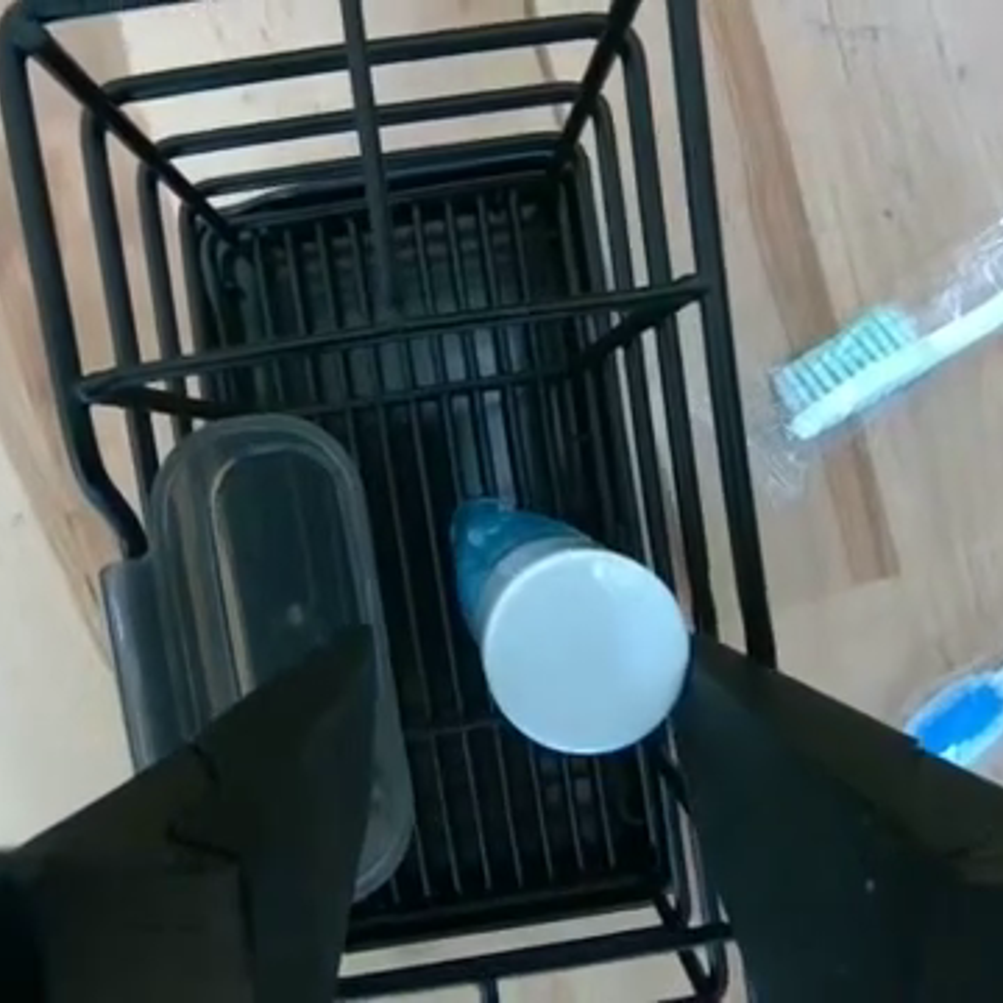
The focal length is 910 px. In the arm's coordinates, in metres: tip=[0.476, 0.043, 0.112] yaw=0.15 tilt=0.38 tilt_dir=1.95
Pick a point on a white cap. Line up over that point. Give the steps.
White cap: pixel (569, 633)
Spot straight below the gripper: (526, 667)
Gap right in the picture ≈ 0.005 m
Gap up in the picture ≈ 0.005 m
Picture right, in the arm's axes = (cos(yaw), sin(yaw)) = (cos(0.15), sin(0.15)) = (0.989, 0.149)
Picture up, in the arm's axes = (-sin(yaw), cos(yaw)) = (-0.149, 0.989)
Move = gap right × picture right + gap up × picture up = 0.005 × (0.989, 0.149) + 0.005 × (-0.149, 0.989) = (0.004, 0.006) m
New position = tip + move = (0.476, 0.043) + (0.004, 0.006) = (0.480, 0.049) m
Distance to move = √(0.004² + 0.006²) = 0.007 m
Lined up to begin with (within 0.02 m)? 0.007 < 0.02, so yes
